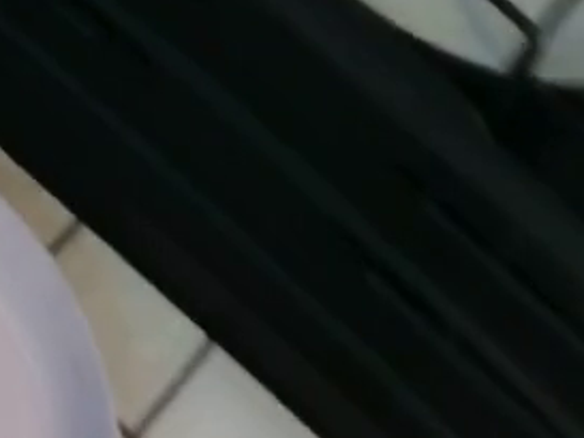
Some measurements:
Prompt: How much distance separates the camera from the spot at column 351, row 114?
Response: 16.0 in or so.

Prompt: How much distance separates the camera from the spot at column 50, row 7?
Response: 14.9 in or so.

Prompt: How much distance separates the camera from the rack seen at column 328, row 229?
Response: 15.3 in or so.

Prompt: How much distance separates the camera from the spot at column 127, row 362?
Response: 14.2 in or so.

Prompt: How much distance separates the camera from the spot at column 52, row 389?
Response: 13.1 in or so.

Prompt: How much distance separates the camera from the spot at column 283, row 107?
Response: 15.7 in or so.

